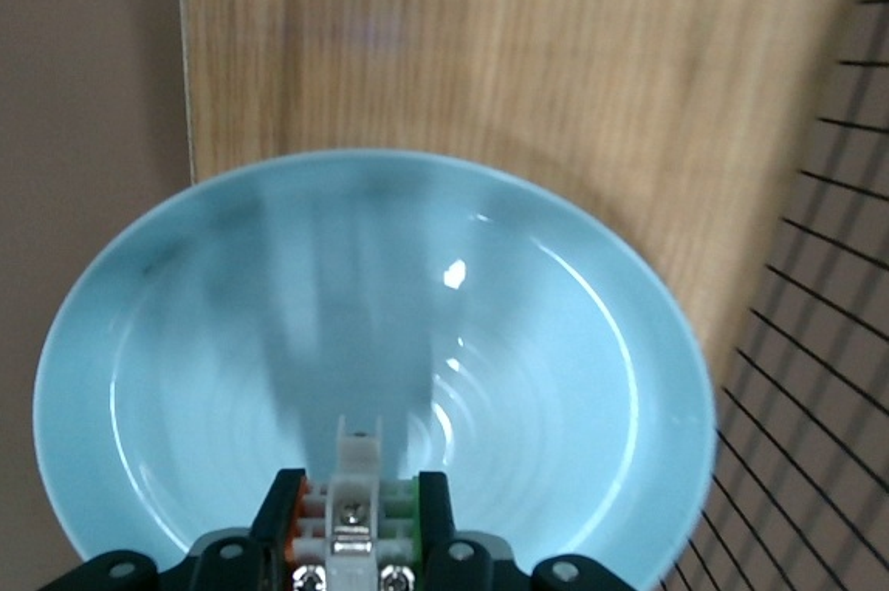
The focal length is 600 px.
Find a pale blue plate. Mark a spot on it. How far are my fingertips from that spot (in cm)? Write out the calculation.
Where the fingertips would meet: pixel (360, 527), depth ≈ 16.4 cm
Pale blue plate: pixel (426, 293), depth ≈ 16.3 cm
Ahead = object depth - fingertip depth = 16.3 - 16.4 = -0.1 cm
Right of the fingertips ≈ 1.8 cm
Down from the fingertips ≈ -6.4 cm
Straight-line distance = √(ahead² + right² + down²) = √((-0.1)² + 1.8² + (-6.4)²) = 6.6 cm
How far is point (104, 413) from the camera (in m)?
0.173
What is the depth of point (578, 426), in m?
0.179
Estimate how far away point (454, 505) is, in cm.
19.1
